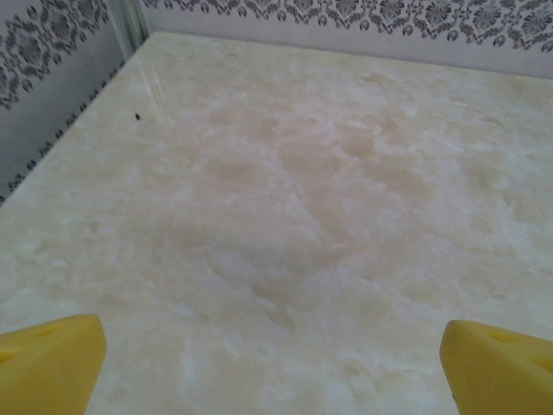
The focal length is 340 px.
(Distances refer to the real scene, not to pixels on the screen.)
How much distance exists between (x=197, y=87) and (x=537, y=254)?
42.8 centimetres

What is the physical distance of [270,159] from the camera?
1.242 feet

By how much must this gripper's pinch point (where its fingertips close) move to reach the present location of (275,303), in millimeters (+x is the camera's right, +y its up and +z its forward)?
(3, -43, 190)

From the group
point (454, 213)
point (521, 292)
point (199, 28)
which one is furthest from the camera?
point (199, 28)

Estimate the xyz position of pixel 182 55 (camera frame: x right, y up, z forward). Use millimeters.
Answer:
(-132, 231, 505)

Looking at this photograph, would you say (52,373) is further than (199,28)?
No

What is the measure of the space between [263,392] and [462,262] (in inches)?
8.10

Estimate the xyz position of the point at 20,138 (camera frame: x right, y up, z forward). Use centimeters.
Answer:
(-30.4, 8.7, 40.8)

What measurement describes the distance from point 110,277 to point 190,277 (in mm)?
72

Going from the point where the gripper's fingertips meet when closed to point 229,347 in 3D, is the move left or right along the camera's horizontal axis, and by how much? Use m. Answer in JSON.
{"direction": "left", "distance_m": 0.033}

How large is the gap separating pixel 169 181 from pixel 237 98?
154mm

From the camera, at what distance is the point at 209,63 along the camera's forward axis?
492 millimetres

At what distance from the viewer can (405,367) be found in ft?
0.833

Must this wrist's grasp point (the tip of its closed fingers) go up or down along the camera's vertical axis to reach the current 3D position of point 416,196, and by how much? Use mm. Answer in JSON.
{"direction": "up", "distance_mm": 48}

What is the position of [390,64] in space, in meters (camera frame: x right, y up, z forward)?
(0.172, 0.211, 0.487)

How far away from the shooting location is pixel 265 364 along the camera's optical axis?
0.256 meters

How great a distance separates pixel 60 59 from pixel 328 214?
1.321 feet

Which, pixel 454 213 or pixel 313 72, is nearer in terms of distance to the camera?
pixel 454 213

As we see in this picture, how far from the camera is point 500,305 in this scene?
28.0 cm

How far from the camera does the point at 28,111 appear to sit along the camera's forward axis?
41.1cm

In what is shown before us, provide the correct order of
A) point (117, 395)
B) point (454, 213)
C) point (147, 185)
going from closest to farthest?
point (117, 395) < point (454, 213) < point (147, 185)

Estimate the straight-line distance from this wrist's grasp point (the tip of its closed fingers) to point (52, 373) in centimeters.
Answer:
5.3

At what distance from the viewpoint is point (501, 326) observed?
270 mm

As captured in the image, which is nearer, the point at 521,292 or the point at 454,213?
the point at 521,292

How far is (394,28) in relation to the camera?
46.6 centimetres

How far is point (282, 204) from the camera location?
13.49 inches

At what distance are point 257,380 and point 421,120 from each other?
0.348 metres
